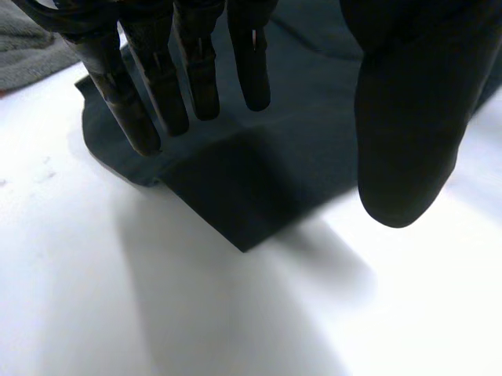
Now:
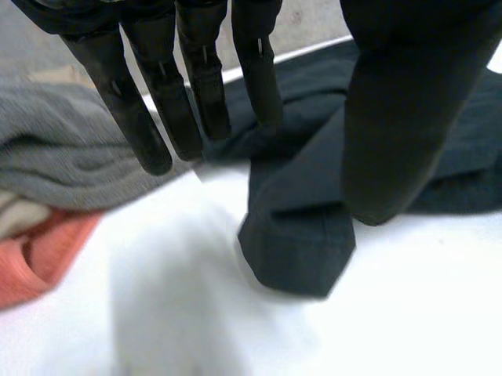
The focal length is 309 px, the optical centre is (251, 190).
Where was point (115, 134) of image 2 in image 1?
[2, 23]
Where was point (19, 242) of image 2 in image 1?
out of view
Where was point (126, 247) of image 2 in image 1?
[16, 117]
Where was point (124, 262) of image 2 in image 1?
[12, 125]
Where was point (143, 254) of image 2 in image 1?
[29, 119]
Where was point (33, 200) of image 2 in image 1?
out of view
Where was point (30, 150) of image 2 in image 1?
out of view
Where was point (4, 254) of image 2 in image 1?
out of view
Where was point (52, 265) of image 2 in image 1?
out of view
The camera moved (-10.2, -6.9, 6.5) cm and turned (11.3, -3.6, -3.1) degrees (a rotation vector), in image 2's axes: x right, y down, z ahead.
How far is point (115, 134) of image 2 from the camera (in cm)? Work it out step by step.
Same point in image 1: (2, 23)
Lens distortion: small
Corrected for the turn = (2, 23) rotated by (-11.3, 3.6, 3.1) degrees = (57, 90)
Disparity in x = 57 - 115 = -58 px
Pixels from centre = 57 - 251 = -194 px
Depth = (focal length * move right - pixels from centre * move ahead) / disparity = (309 * (-10.2) - (-194) * 6.5) / (-58) = (-3151.8 - (-1261)) / (-58) = -1890.8 / (-58) = 32.6 cm
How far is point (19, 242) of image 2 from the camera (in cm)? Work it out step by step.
Same point in image 1: out of view, so can't triangulate
Estimated depth ~ 24.5 cm
